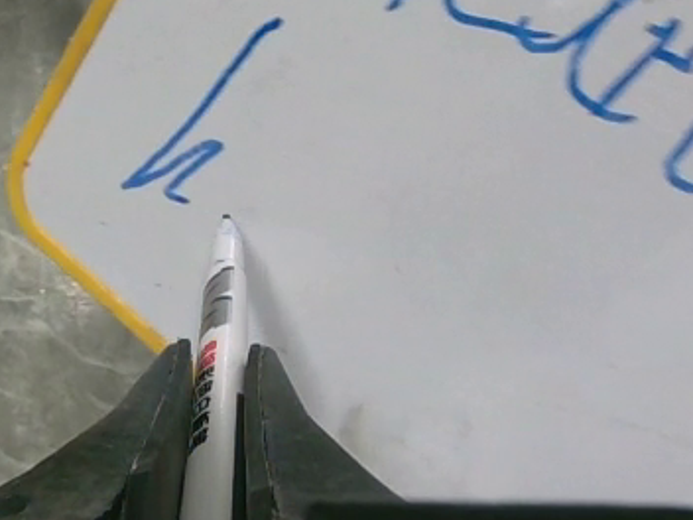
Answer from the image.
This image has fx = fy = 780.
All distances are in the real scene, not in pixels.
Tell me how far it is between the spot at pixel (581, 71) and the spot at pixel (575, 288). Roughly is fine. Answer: 49 mm
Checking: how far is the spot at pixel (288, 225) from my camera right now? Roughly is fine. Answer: 201 mm
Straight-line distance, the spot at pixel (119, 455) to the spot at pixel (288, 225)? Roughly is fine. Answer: 117 mm
